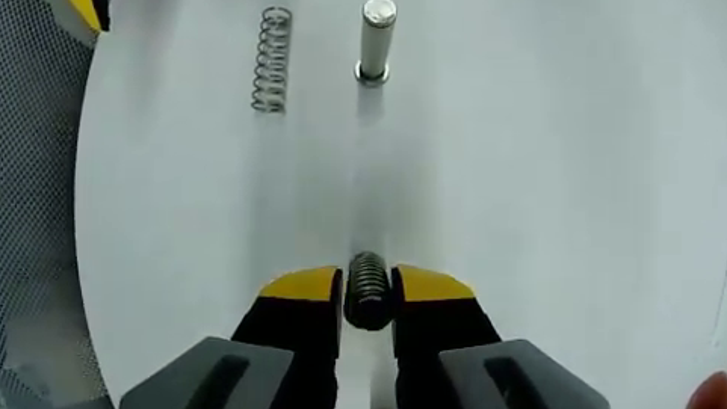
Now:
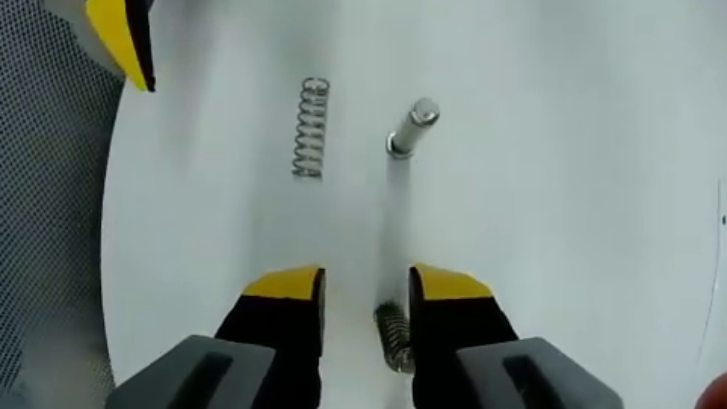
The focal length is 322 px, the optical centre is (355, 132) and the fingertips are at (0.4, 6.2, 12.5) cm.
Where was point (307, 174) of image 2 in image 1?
[269, 108]
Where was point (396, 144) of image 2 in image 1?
[365, 69]
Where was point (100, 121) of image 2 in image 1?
[73, 91]
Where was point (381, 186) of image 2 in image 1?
[351, 118]
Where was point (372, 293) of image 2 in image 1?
[346, 247]
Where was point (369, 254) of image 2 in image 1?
[340, 199]
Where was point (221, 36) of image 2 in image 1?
out of view
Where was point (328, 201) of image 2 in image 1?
[294, 139]
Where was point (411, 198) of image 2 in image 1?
[385, 131]
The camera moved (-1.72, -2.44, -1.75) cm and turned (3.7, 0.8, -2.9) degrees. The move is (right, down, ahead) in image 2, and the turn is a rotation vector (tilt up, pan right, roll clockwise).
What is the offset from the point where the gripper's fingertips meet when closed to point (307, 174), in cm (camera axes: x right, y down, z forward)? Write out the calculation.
In image 1: (269, 108)
Lens distortion: small
With the camera's turn undone = (269, 108) rotated by (-3.7, -0.8, 2.9) degrees = (265, 124)
Parallax in y = 124 - 174 = -50 px
Pixels from centre = 124 - 132 = -8 px
Depth = (focal length * move down - pixels from centre * move ahead) / parallax = (322 * (-2.44) - (-8) * (-1.75)) / (-50) = (-785.68 - 14) / (-50) = -799.68 / (-50) = 16.0 cm
Right of the camera = (x - centre x) * depth / focal length = (307 - 355) * 16.0 / 322 = -2.4 cm
Down from the camera = (y - centre y) * depth / focal length = (174 - 132) * 16.0 / 322 = 2.1 cm
From the fingertips = (right, down, depth) - fingertips = (-2.4, 2.1, 16.0) - (0.4, 6.2, 12.5) = (-2.8, -4.1, 3.5) cm
Would closing now pinch that exact spot? no
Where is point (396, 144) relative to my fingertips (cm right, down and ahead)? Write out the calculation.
In image 1: (365, 69)
Lens distortion: small
With the camera's turn undone = (365, 69) rotated by (-3.7, -0.8, 2.9) degrees = (363, 91)
Parallax in y = 91 - 144 = -53 px
Pixels from centre = 91 - 132 = -41 px
Depth = (focal length * move down - pixels from centre * move ahead) / parallax = (322 * (-2.44) - (-41) * (-1.75)) / (-53) = (-785.68 - 71.75) / (-53) = -857.43 / (-53) = 16.2 cm
Right of the camera = (x - centre x) * depth / focal length = (396 - 355) * 16.2 / 322 = 2.1 cm
Down from the camera = (y - centre y) * depth / focal length = (144 - 132) * 16.2 / 322 = 0.6 cm
From the fingertips = (right, down, depth) - fingertips = (2.1, 0.6, 16.2) - (0.4, 6.2, 12.5) = (1.7, -5.6, 3.7) cm
Would closing now pinch that exact spot? no
